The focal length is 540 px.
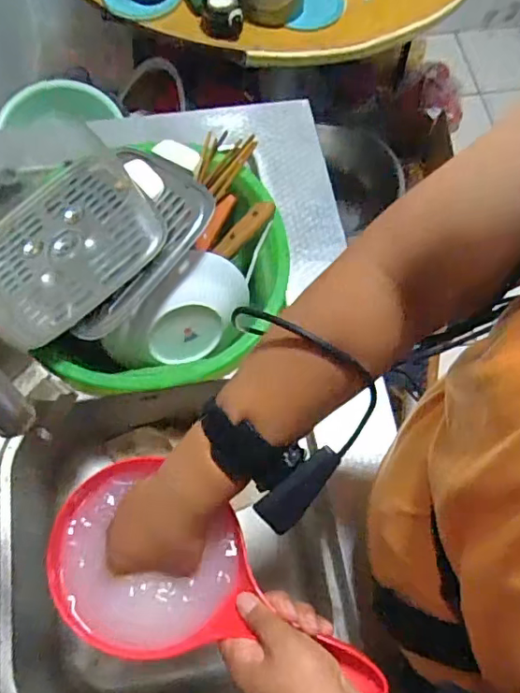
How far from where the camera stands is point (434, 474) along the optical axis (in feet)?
1.115

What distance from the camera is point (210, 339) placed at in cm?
70.6

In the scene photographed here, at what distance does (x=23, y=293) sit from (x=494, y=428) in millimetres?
562

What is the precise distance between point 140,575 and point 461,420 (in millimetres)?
277

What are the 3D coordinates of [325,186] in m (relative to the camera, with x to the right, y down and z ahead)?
(0.093, -0.220, 0.783)

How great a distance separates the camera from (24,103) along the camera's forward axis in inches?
34.04

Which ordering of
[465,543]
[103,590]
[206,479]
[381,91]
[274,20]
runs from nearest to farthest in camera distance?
[465,543] < [206,479] < [103,590] < [274,20] < [381,91]

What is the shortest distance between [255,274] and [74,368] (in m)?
0.272

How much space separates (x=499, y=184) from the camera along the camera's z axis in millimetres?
289

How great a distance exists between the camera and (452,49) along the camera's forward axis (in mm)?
1631

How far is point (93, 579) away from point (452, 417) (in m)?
0.298

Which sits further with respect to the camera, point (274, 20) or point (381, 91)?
point (381, 91)

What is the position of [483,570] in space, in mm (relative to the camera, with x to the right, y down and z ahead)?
(118, 121, 278)

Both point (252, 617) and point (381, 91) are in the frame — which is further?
point (381, 91)

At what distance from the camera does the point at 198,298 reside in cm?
65.9

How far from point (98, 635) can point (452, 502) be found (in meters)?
0.278

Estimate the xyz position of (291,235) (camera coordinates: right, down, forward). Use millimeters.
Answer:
(42, -145, 748)

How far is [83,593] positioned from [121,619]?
3.6cm

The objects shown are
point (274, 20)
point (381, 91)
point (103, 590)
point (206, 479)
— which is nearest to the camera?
point (206, 479)

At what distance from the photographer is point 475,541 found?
28.3 centimetres

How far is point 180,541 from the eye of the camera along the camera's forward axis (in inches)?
15.44

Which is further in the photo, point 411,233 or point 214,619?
point 214,619

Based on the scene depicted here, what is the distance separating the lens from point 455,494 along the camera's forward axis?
0.998ft
